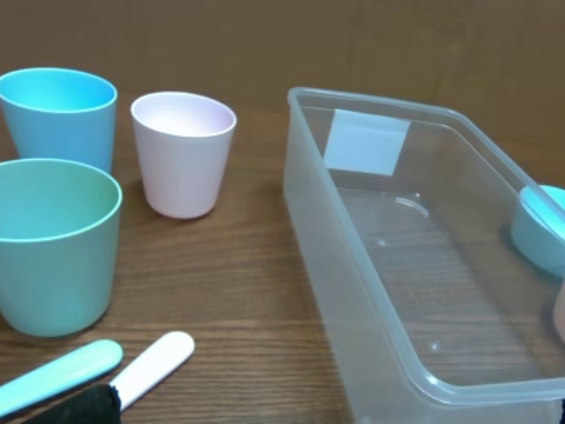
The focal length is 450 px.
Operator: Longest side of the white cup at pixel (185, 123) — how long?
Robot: 10.1 centimeters
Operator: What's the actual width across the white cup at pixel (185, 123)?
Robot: 6.4 centimeters
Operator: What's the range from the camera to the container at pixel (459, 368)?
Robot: 32.5 centimeters
